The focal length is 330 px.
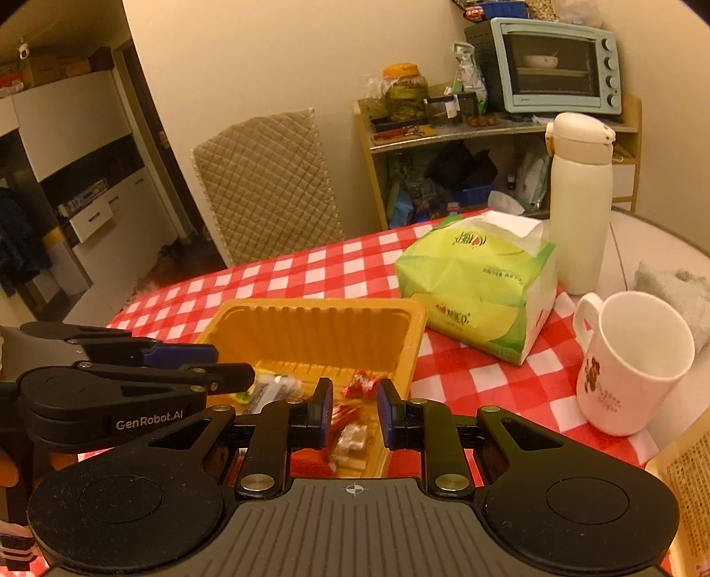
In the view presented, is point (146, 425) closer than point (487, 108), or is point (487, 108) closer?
point (146, 425)

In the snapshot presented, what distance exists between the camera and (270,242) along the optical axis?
1.113 m

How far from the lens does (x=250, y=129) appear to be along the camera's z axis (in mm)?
910

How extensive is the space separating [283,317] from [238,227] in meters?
0.878

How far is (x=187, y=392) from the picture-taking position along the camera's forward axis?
0.449 ft

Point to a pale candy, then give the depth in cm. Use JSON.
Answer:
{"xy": [352, 439], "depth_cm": 24.6}

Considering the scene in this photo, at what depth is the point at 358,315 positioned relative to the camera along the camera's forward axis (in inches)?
11.28

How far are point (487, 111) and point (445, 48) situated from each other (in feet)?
0.964

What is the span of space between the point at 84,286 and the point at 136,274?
0.559m

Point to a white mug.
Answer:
(629,363)

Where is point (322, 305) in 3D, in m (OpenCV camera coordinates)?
(-0.030, -0.001, 0.297)

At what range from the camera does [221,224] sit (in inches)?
41.71

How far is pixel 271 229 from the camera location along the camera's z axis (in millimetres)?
1092

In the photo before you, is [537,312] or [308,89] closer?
[537,312]

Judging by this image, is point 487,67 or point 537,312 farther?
point 487,67

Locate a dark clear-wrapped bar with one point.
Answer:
[270, 389]

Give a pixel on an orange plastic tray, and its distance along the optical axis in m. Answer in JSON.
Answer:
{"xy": [320, 318], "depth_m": 0.301}

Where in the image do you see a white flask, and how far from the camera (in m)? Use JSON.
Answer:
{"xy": [577, 199], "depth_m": 0.250}

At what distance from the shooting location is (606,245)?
1.185 ft

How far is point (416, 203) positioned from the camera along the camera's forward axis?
1.027 metres

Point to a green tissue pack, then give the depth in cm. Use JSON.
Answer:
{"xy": [479, 292], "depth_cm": 25.3}

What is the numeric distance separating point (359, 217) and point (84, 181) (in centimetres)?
235.6

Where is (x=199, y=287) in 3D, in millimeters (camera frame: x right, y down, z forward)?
(-267, -33, 522)
